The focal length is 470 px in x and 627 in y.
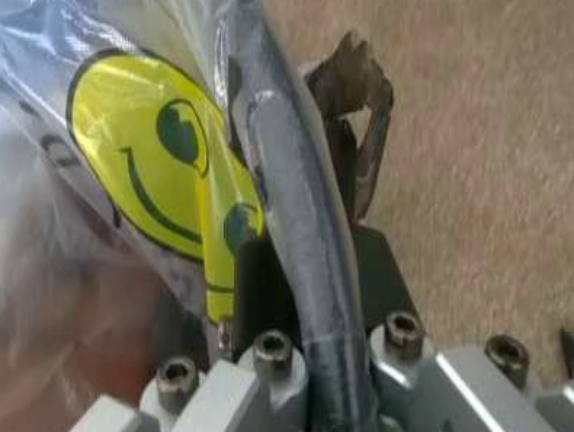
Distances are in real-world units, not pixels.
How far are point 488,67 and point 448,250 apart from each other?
0.108 m

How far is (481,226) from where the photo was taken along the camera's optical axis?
1.202 ft

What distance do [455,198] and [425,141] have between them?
0.135ft

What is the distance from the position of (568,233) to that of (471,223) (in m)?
0.062

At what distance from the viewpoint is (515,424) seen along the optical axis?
0.072 m

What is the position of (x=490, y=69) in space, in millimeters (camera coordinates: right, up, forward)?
(153, 83, 370)

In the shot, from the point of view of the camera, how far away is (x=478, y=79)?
0.373 metres

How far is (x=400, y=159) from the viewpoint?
1.296ft

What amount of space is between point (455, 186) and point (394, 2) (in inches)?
4.97

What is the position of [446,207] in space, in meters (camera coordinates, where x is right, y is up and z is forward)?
(0.123, 0.005, 0.378)

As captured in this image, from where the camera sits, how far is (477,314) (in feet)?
1.193

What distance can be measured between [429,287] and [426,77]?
0.411 ft

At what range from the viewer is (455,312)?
0.370m

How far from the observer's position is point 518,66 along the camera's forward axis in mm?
362

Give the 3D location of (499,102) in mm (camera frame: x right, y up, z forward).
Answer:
(158, 64, 367)

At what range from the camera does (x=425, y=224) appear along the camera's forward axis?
38.4 centimetres

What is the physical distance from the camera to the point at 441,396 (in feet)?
0.274

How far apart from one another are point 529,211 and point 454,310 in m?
0.076
